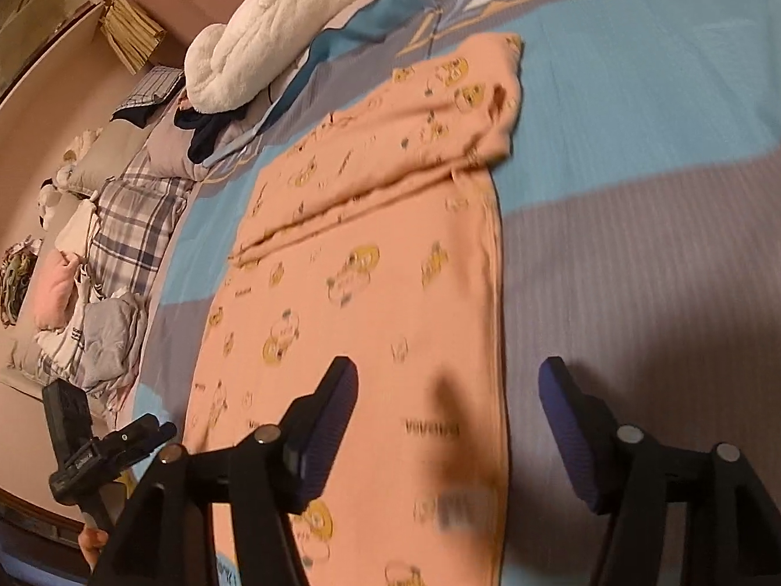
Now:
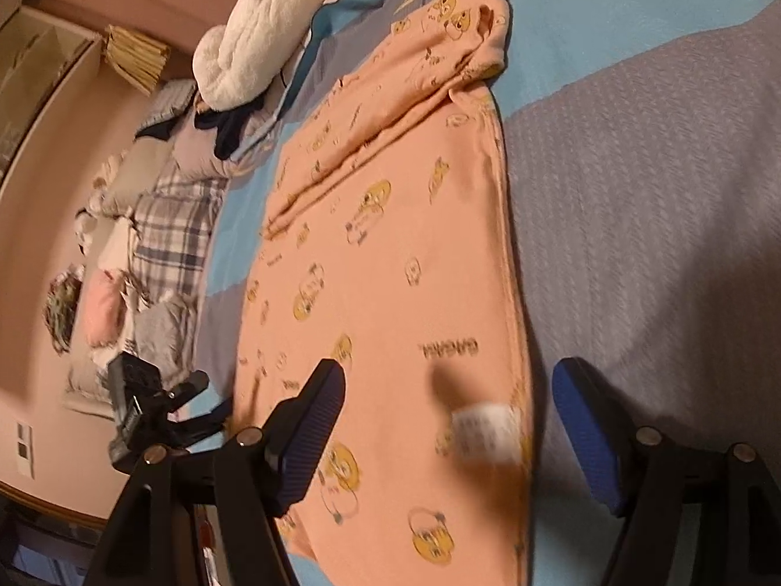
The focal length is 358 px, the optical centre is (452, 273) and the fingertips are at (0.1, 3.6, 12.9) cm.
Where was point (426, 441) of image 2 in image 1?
[404, 505]
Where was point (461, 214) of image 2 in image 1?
[455, 309]
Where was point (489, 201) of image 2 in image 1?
[485, 303]
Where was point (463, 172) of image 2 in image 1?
[460, 265]
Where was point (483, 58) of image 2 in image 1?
[492, 145]
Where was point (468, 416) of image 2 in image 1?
[447, 490]
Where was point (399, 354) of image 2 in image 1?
[380, 423]
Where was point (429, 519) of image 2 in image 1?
[405, 571]
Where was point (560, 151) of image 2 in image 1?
[555, 264]
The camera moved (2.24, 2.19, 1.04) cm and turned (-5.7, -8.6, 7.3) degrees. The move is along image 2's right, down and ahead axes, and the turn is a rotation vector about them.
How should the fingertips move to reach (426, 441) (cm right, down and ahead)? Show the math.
Match in image 1: (404, 505)
Lens distortion: noticeable, but triangulation still works here
Corrected for the turn = (404, 505) rotated by (5.7, 8.6, -7.3) degrees = (485, 457)
Shift in x = 485 - 426 = 59 px
Pixels from centre = 485 - 452 = 33 px
Depth = (focal length × move right - pixels from centre × move ahead) / shift = (358 × 2.24 - 33 × 1.04) / 59 = (801.92 - 34.32) / 59 = 767.6 / 59 = 13.0 cm
Right of the camera ≈ -1.0 cm
Down from the camera ≈ 6.6 cm
From the fingertips = (right, down, depth) - fingertips = (-1.0, 6.6, 13.0) - (0.1, 3.6, 12.9) = (-1.1, 3.0, 0.1) cm
Between the fingers? no
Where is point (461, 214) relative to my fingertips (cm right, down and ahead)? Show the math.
Match in image 1: (455, 309)
Lens distortion: small
Corrected for the turn = (455, 309) rotated by (5.7, 8.6, -7.3) degrees = (511, 269)
Shift in y = 269 - 214 = 55 px
Pixels from centre = 269 - 273 = -4 px
Depth = (focal length × move down - pixels from centre × move ahead) / shift = (358 × 2.19 - (-4) × 1.04) / 55 = (784.02 - (-4.16)) / 55 = 788.18 / 55 = 14.3 cm
Right of the camera = (x - centre x) × depth / focal length = (461 - 452) × 14.3 / 358 = 0.4 cm
Down from the camera = (y - centre y) × depth / focal length = (214 - 273) × 14.3 / 358 = -2.4 cm
From the fingertips = (right, down, depth) - fingertips = (0.4, -2.4, 14.3) - (0.1, 3.6, 12.9) = (0.3, -6.0, 1.4) cm
Between the fingers? no
